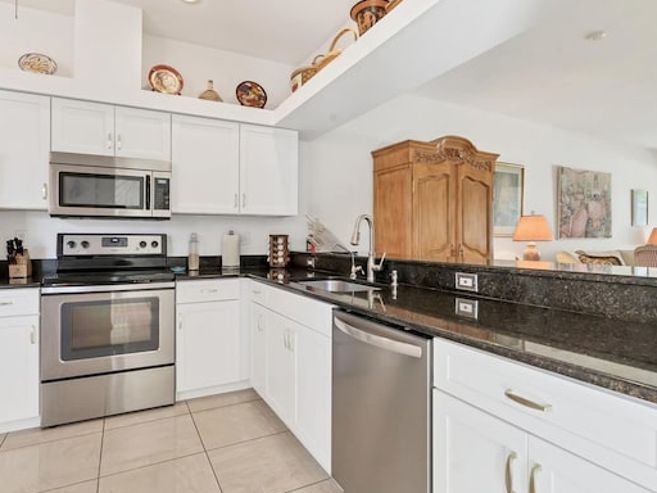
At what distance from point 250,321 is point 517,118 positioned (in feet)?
14.2

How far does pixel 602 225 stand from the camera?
19.4ft

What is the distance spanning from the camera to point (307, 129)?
3.26 metres

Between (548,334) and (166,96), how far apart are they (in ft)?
9.25

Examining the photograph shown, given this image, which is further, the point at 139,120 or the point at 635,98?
the point at 635,98

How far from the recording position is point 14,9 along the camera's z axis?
2682mm

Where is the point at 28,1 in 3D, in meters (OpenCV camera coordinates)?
(-2.13, -1.74, 2.66)

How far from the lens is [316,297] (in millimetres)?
1831

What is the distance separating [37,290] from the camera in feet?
7.34

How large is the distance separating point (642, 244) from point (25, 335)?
8391mm

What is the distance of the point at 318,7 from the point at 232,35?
81 centimetres

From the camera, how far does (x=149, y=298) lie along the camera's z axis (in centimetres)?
250

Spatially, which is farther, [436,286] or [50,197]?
[50,197]

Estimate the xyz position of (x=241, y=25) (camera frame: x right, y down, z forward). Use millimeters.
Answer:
(-681, -1727, 2976)

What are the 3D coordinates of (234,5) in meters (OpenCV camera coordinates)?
(-0.68, -1.72, 2.73)

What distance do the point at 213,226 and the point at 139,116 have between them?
103 centimetres

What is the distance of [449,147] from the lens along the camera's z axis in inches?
152

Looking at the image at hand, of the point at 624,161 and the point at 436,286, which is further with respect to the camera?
the point at 624,161

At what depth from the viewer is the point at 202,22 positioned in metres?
2.94

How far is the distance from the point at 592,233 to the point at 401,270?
494cm

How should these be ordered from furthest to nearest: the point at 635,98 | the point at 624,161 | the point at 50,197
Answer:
the point at 624,161, the point at 635,98, the point at 50,197

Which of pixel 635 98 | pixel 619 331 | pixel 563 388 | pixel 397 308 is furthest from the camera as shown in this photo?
pixel 635 98

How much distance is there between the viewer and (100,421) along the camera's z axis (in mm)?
2376
